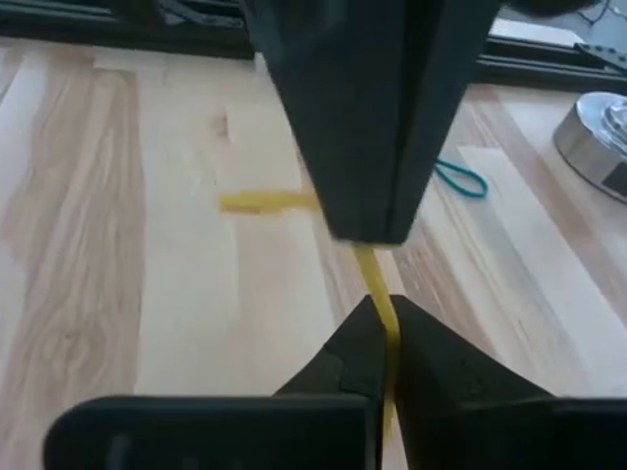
Hey, which is nearer the camera, the surface at column 468, row 360 or the surface at column 102, row 338?
[A] the surface at column 468, row 360
[B] the surface at column 102, row 338
Answer:
[A]
In terms of distance to the camera, which is greater: the surface at column 596, row 353 or the surface at column 525, row 152?
[A] the surface at column 525, row 152
[B] the surface at column 596, row 353
Answer:
[A]
Looking at this photo, what's the depth of the surface at column 64, row 311?
[A] 71 millimeters
[B] 117 millimeters
[C] 314 millimeters
[D] 192 millimeters
Answer:
[D]
How long would a straight line from the surface at column 62, row 25 to the surface at column 69, row 26 be?
Answer:
5 millimeters
does the surface at column 69, row 26 exceed 800 millimeters in distance from the camera
[A] No
[B] Yes
Answer:
[A]
What's the camera's distance to the surface at column 62, row 25?
[A] 323 millimeters
[B] 187 millimeters
Answer:
[A]
Determine the distance from the surface at column 64, row 311 to the surface at column 102, row 338.
Answer:
22 millimeters
Please compute the straight-line distance between the surface at column 468, row 360 and the surface at column 596, row 353.
[A] 73 millimeters
[B] 43 millimeters
[C] 122 millimeters
[D] 204 millimeters
Answer:
[D]
